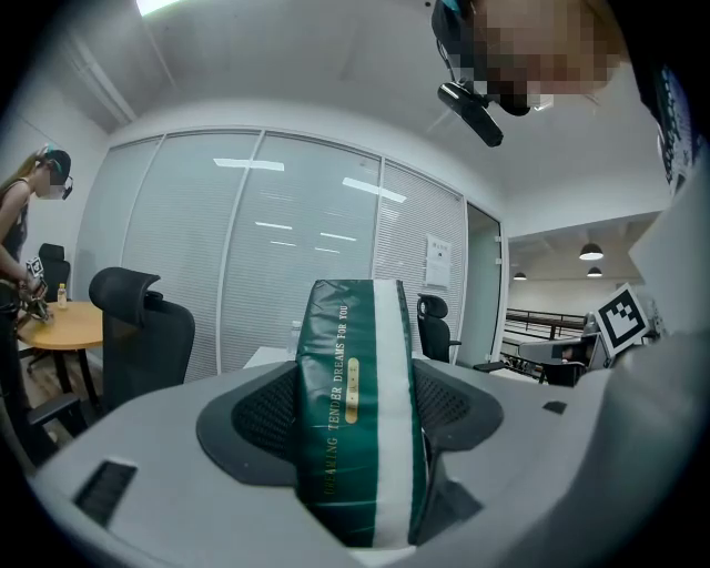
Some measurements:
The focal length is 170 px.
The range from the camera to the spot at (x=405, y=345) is 3.3 inches.
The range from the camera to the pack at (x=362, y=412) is 2.6 inches.
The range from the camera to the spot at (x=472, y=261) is 81.5 inches.
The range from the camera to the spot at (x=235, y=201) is 40.2 inches.
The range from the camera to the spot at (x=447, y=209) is 61.8 inches.
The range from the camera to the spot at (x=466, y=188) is 66.3 inches.
